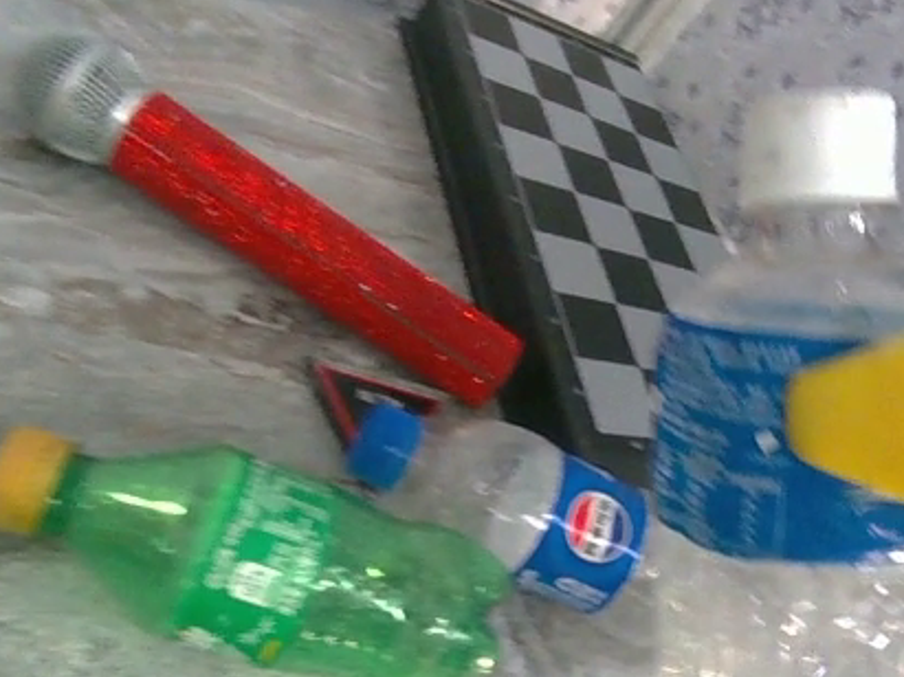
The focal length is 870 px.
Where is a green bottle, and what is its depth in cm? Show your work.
Location: (227, 550)
Edge pixels: (216, 644), (272, 466)
Apparent span = sqrt((272 - 216)^2 + (644 - 466)^2) = 187 px
Actual span: about 5.4 cm
Distance from the camera = focal length * actual span / apparent span = 870 * 5.4 / 187 = 25.1 cm
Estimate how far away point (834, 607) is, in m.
0.171
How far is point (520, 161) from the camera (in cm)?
46.9
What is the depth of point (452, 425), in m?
0.395
